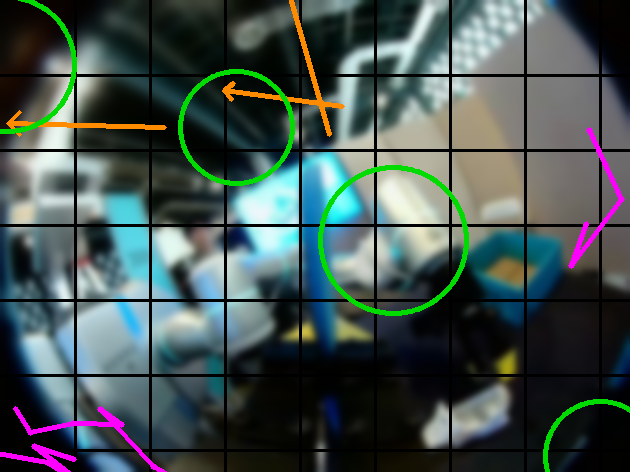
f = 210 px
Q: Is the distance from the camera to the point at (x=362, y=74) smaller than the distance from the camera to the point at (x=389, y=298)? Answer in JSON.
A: {"estimate": false}
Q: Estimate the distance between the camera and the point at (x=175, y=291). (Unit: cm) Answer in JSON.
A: {"estimate_cm": 194}
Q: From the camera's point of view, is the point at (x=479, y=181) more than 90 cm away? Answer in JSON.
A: {"estimate": true}
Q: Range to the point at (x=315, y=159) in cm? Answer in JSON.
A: {"estimate_cm": 179}
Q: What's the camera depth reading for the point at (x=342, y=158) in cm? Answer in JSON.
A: {"estimate_cm": 188}
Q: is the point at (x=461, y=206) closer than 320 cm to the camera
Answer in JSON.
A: {"estimate": true}
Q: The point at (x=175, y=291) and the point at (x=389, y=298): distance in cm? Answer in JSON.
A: {"estimate_cm": 250}
